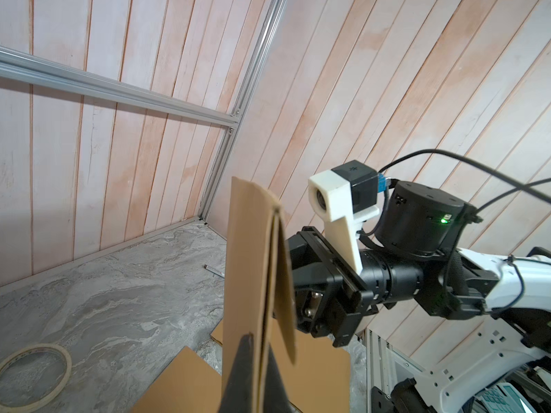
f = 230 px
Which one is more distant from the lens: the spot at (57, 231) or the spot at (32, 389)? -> the spot at (57, 231)
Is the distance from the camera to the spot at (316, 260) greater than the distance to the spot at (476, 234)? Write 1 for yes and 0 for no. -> 0
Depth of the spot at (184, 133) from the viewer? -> 0.656m
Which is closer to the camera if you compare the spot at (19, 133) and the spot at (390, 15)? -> the spot at (19, 133)
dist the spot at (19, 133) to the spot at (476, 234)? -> 1.027m
